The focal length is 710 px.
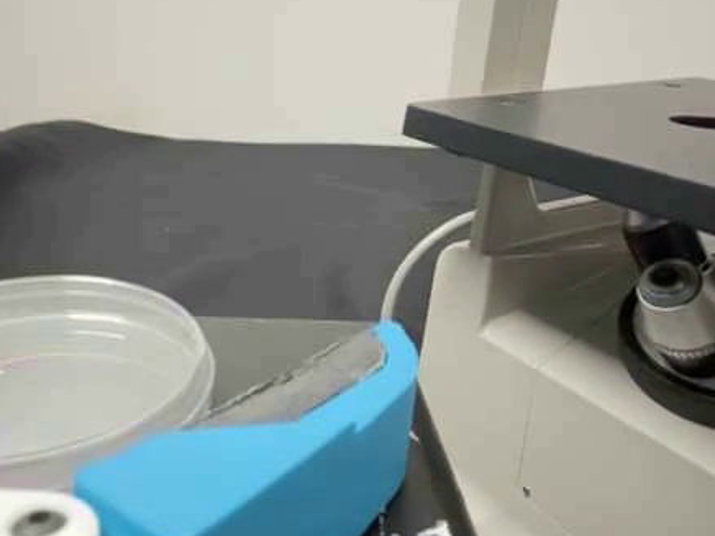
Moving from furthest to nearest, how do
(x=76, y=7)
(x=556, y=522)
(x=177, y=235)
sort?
(x=76, y=7) → (x=177, y=235) → (x=556, y=522)

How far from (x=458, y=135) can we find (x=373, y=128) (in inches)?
39.72

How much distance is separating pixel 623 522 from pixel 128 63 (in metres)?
1.11

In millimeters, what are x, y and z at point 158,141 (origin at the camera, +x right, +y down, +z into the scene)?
(-322, -205, 1131)

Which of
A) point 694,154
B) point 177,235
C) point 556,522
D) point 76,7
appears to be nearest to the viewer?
point 694,154

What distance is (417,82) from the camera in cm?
119.3

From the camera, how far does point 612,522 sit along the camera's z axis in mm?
257

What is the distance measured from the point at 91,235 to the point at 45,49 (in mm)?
575

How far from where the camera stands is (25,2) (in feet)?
3.65

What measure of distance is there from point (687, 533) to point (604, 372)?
57 millimetres

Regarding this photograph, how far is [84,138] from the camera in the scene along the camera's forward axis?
3.540 ft

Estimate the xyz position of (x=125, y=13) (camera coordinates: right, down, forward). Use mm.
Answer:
(-372, -409, 1123)

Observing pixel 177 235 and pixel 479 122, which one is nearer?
pixel 479 122

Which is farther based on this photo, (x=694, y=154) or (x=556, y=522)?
(x=556, y=522)

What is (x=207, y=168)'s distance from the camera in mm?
1018

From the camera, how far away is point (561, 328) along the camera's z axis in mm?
291

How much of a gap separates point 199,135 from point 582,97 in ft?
3.33

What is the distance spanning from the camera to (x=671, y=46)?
1.11m

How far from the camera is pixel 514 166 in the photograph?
220 mm

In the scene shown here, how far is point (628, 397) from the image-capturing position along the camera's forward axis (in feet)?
0.84

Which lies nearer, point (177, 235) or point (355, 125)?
point (177, 235)

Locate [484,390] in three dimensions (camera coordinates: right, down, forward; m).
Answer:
(0.052, 0.050, 0.299)

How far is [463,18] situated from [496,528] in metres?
0.21
